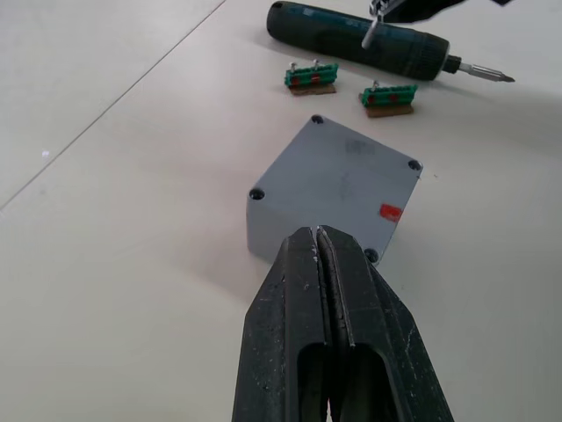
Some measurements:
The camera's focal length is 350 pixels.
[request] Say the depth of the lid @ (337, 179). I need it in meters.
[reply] Approximately 0.179 meters.
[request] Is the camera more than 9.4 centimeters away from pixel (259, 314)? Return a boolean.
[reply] False
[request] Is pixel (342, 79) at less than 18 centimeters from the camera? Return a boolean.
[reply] False
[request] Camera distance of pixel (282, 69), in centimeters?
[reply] I'd say 31.9 centimeters.
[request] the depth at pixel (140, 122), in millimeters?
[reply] Roughly 267 millimeters.
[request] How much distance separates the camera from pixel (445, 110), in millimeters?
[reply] The depth is 306 millimeters.
